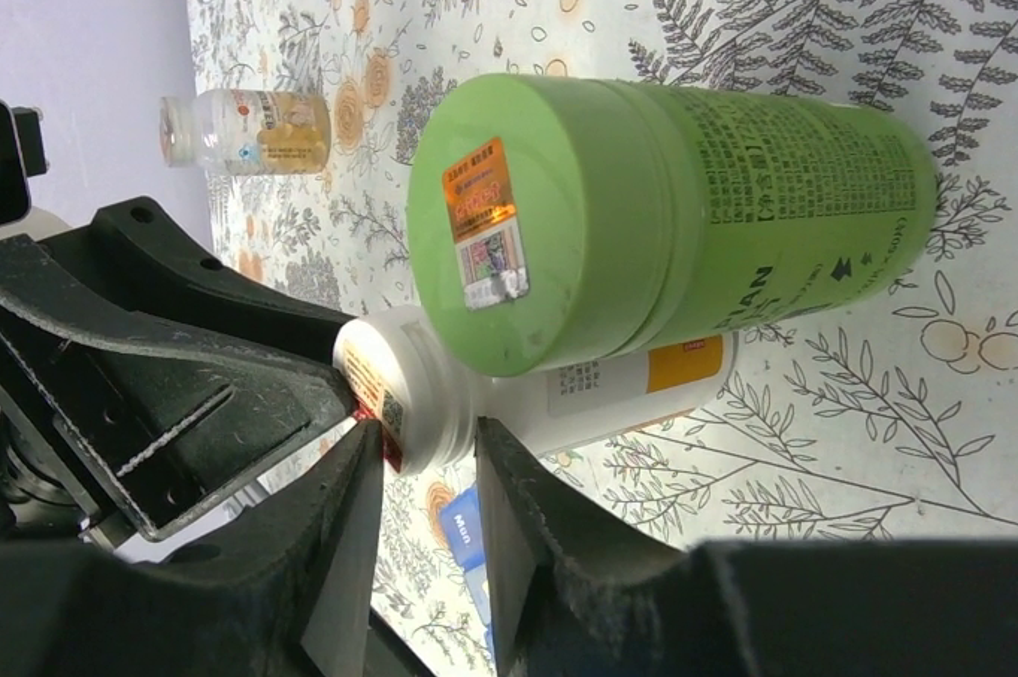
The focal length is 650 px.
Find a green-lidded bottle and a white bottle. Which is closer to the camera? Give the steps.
Green-lidded bottle: pixel (644, 215), depth ≈ 9.2 cm
White bottle: pixel (235, 133), depth ≈ 37.5 cm
Depths: 9.2 < 37.5
Answer: green-lidded bottle
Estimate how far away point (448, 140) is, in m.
0.111
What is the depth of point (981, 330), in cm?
13.7
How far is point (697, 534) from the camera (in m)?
0.209
